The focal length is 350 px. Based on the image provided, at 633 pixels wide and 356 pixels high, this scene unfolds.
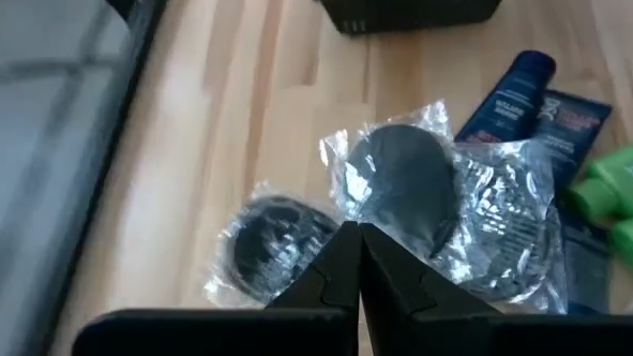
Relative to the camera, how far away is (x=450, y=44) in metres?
0.29

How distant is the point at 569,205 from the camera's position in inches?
7.87

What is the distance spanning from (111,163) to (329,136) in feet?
0.68

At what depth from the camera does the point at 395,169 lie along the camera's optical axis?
0.768 feet

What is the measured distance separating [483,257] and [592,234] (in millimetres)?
65

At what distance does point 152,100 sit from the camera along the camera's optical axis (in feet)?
1.15

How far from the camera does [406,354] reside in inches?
2.36

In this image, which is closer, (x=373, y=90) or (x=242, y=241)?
(x=242, y=241)

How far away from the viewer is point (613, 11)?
26.5 centimetres

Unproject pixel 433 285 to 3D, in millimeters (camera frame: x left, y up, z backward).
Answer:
(-22, -21, -65)

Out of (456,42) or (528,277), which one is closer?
(528,277)

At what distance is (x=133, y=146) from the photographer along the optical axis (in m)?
0.33

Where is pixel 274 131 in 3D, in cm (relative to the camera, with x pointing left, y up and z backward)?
(3.6, 4.0, -29.9)

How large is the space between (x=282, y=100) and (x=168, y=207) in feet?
0.44

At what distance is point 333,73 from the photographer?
30.8 centimetres

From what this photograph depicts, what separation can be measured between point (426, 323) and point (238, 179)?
0.826ft

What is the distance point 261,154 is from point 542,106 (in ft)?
0.70

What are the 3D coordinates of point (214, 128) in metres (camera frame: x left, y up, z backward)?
(0.092, 0.045, -0.317)

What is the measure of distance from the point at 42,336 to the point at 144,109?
8.20 inches

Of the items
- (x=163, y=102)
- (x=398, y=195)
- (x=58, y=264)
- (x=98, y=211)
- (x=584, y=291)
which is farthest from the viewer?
(x=163, y=102)

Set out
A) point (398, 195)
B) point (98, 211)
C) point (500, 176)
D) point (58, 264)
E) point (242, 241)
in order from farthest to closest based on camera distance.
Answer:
point (98, 211)
point (58, 264)
point (242, 241)
point (398, 195)
point (500, 176)

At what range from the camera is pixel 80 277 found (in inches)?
11.42

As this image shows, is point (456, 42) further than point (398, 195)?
Yes
